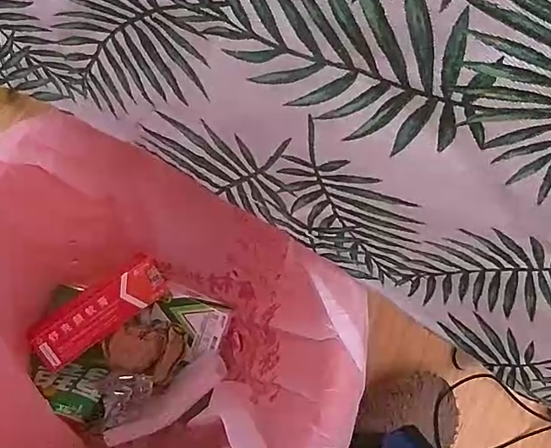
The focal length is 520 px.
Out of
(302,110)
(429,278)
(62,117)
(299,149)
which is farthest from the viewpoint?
(62,117)

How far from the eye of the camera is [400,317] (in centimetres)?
62.7

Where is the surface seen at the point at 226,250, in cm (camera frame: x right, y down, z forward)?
(-4.5, 2.4, 47.3)

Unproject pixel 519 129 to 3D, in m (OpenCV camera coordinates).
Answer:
(0.086, -0.034, 0.166)

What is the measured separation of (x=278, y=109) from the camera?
223 mm

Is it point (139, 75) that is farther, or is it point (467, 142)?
point (139, 75)

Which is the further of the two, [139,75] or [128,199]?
[128,199]

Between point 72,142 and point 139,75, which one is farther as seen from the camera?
point 72,142

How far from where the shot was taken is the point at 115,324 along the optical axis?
1.593ft

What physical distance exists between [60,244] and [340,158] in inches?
13.12

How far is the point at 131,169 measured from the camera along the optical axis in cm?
41.1

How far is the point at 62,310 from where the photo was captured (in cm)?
47.3

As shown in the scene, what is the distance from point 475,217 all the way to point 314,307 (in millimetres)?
150

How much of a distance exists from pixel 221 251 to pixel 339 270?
0.16 metres

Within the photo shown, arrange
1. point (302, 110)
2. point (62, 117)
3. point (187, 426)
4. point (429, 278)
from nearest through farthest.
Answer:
point (302, 110)
point (429, 278)
point (62, 117)
point (187, 426)

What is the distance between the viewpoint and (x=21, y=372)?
382 mm

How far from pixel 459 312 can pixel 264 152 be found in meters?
0.15

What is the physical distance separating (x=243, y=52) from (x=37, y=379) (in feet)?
1.32

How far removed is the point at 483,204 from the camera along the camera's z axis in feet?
0.70

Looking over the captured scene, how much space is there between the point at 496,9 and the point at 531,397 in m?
0.30

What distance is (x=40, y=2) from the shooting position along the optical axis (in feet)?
0.69

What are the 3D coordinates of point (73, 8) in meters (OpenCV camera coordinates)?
(-0.085, -0.100, 0.209)

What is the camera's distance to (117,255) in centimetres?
50.9
